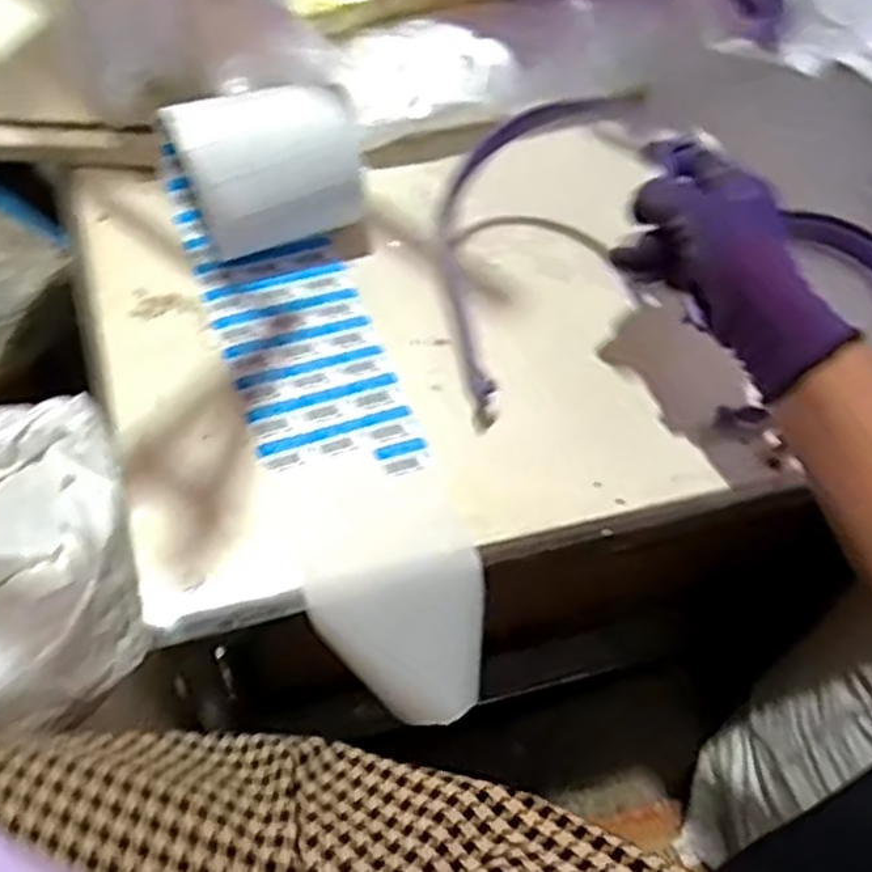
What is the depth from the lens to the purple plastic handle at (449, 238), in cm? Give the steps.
Edges: (639, 91), (481, 427)
Actual size across the line of sight: about 26.4 cm
Apparent size = sqrt((639 - 481)^2 + (427 - 91)^2) = 371 px
Focal length: about 890 px
Depth = focal length * actual size / apparent size = 890 * 26.4 / 371 = 63.3 cm
